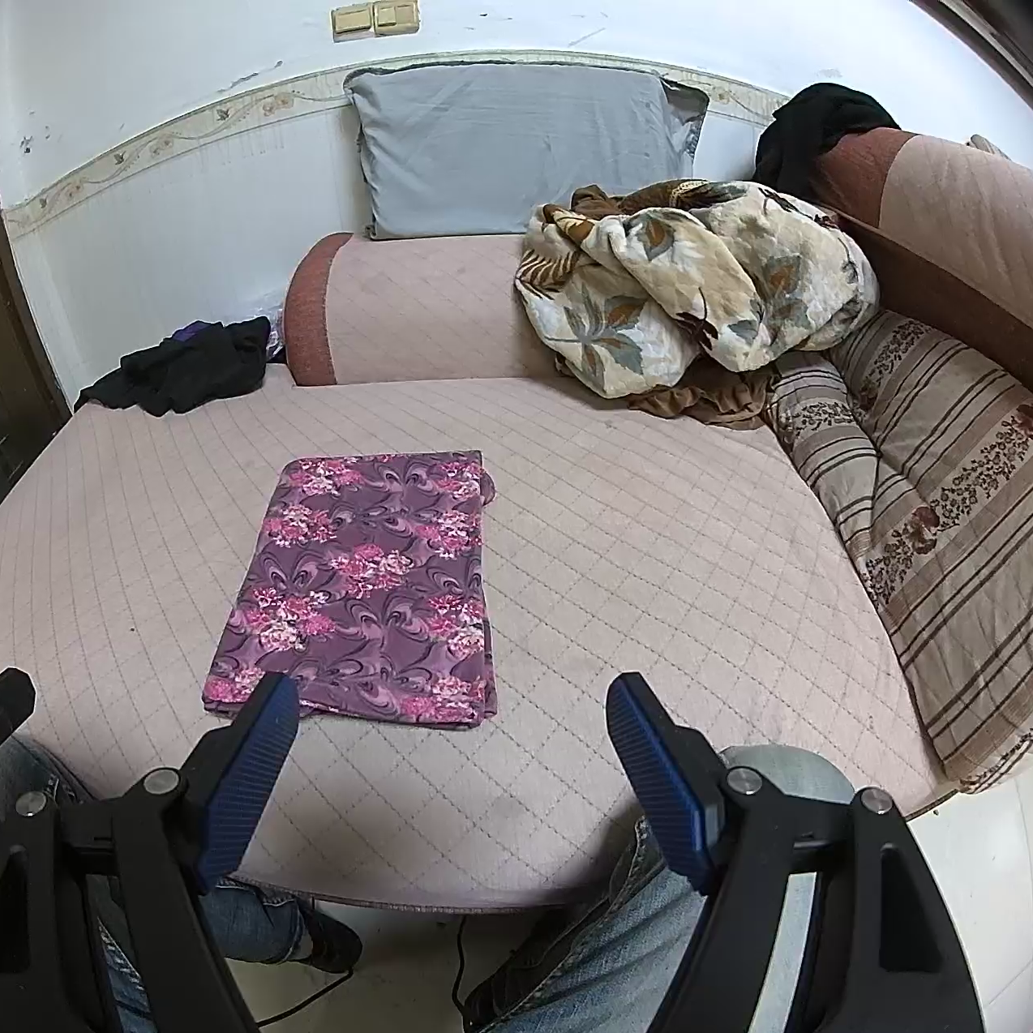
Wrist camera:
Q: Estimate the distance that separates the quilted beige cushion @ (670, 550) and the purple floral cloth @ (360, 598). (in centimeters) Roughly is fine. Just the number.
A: 30
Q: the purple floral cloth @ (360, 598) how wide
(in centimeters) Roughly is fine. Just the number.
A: 21
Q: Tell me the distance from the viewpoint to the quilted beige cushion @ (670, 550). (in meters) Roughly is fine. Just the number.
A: 0.47
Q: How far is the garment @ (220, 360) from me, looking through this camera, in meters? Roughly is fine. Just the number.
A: 0.74
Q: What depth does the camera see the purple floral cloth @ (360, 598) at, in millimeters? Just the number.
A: 405
